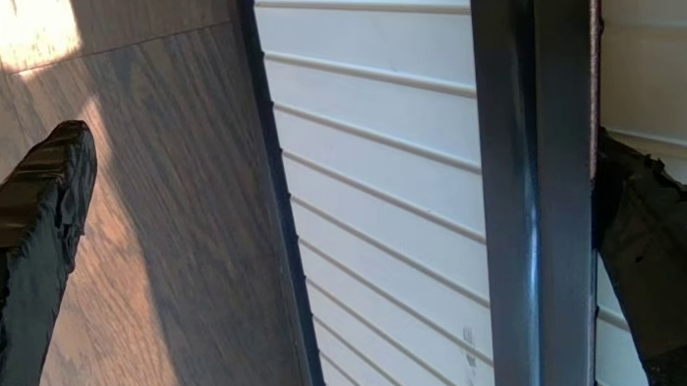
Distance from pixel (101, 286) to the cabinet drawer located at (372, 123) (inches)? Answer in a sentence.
The straight-line distance between the cabinet drawer located at (372, 123) and pixel (101, 286) is 9.1 in.
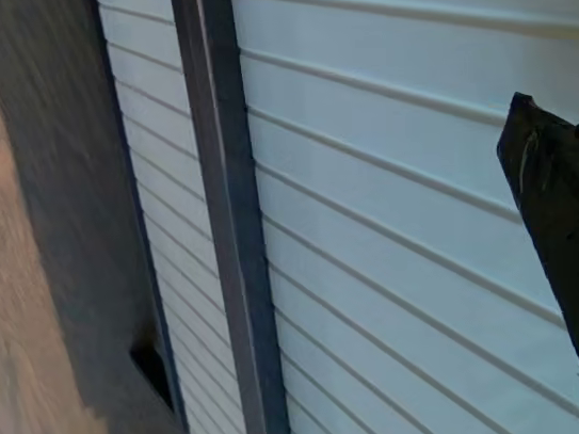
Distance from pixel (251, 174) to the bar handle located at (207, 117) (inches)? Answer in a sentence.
The straight-line distance between the bar handle located at (207, 117) and pixel (251, 174) is 1.1 in.
